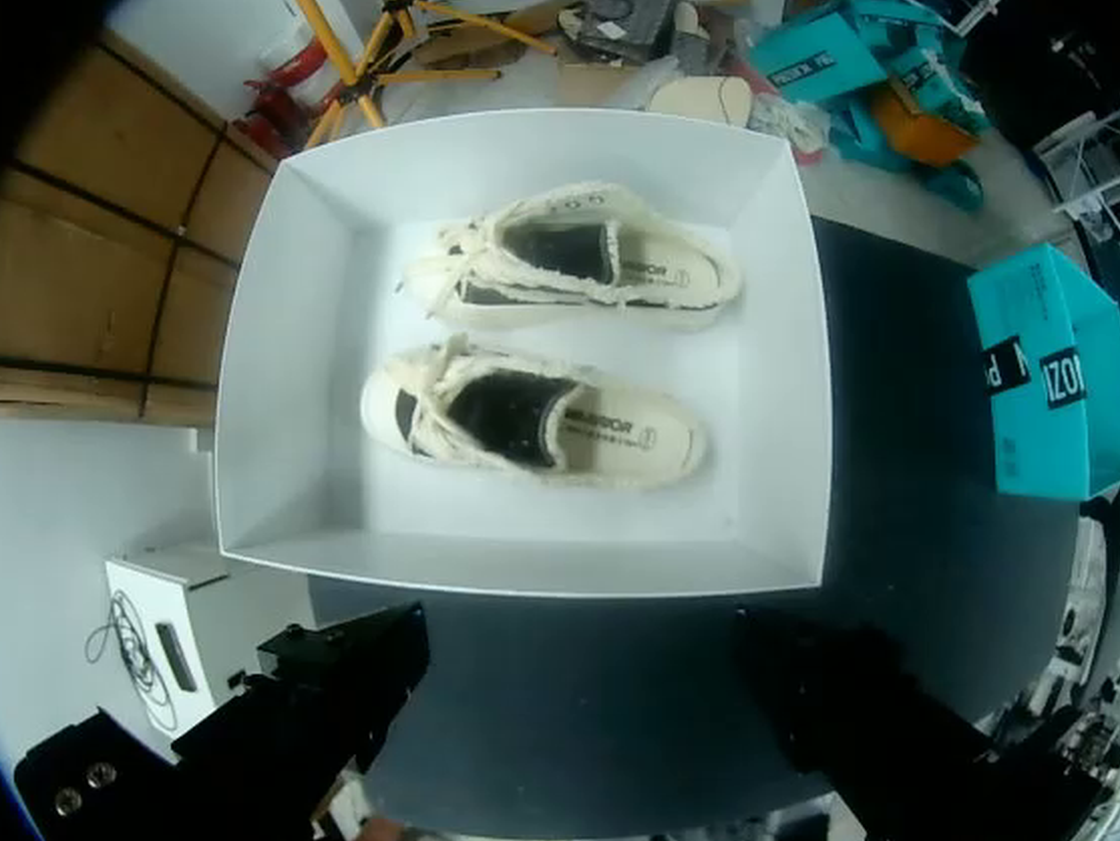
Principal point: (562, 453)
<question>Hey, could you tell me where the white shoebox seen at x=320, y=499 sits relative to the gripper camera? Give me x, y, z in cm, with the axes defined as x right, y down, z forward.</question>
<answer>(-22.9, 3.4, 32.9)</answer>
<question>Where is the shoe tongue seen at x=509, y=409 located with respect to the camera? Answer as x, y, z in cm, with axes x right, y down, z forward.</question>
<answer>(-4.5, -3.4, 27.8)</answer>
